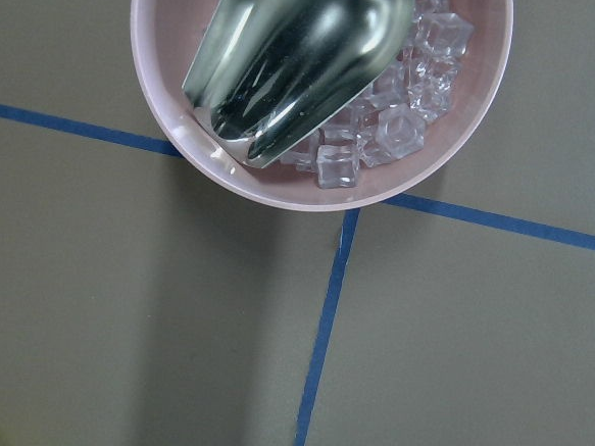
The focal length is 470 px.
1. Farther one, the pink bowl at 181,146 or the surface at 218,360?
That would be the surface at 218,360.
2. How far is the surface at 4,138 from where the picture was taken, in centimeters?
36.2 centimeters, roughly.
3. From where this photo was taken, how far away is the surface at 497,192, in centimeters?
Roughly 33.9 centimeters.
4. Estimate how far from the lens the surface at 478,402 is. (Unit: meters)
Somewhere near 0.351 meters.
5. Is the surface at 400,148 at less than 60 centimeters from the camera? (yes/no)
yes
